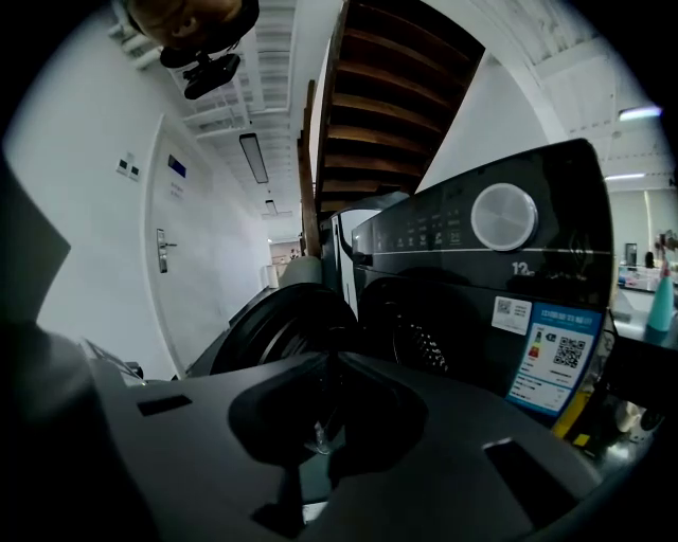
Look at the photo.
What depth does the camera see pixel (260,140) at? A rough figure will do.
175 centimetres

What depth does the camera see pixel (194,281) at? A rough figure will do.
126 centimetres

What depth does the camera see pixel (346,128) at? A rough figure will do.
110 centimetres

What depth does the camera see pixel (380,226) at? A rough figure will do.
33 centimetres

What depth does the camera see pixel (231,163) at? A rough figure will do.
205 centimetres

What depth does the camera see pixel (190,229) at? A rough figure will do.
122 centimetres

